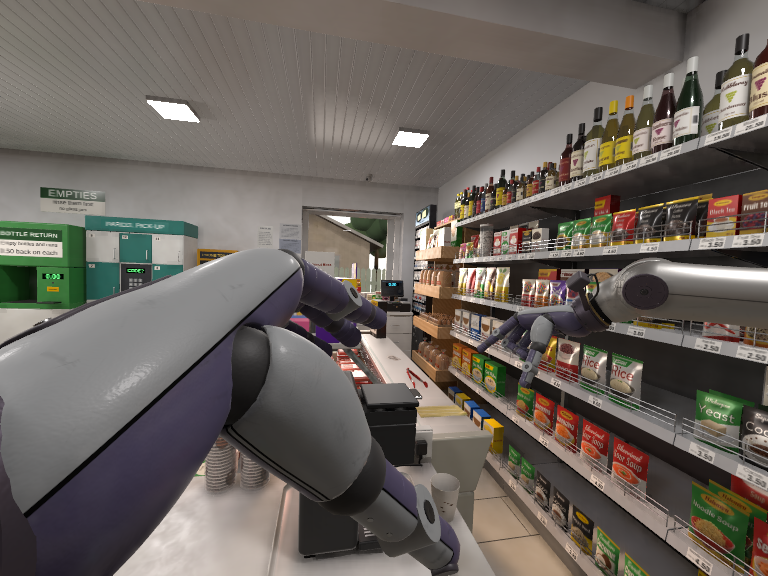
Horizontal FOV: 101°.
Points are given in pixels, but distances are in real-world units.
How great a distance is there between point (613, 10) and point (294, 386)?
2.244 meters

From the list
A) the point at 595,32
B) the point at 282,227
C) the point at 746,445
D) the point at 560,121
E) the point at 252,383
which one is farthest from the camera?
the point at 282,227

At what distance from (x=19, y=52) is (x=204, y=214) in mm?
2320

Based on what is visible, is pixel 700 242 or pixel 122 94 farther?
pixel 122 94

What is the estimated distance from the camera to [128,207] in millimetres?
4150

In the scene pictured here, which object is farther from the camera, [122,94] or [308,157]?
[308,157]

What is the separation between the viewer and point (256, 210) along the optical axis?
4453 millimetres

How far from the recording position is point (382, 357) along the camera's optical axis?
2189 mm

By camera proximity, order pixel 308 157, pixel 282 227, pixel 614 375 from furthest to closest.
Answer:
pixel 282 227, pixel 308 157, pixel 614 375

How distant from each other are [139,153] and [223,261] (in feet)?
16.592

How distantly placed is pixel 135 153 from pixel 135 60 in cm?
225.7

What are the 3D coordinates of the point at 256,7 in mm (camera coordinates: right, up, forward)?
(-543, 1195, 1357)

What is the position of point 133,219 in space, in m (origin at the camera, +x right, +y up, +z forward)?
(-2.956, 0.808, 3.757)

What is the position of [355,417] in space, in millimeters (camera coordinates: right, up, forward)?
(-8, -37, 91)

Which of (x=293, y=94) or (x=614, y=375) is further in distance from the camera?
(x=293, y=94)

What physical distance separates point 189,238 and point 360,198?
233.7cm

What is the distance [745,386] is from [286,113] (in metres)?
3.306

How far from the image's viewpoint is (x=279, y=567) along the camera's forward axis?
25.12 inches

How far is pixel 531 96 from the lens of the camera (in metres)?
2.359

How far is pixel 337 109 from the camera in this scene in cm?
265.2

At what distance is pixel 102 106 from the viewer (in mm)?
2746

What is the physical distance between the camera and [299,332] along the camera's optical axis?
0.202 m

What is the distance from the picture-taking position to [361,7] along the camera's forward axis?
133.7cm
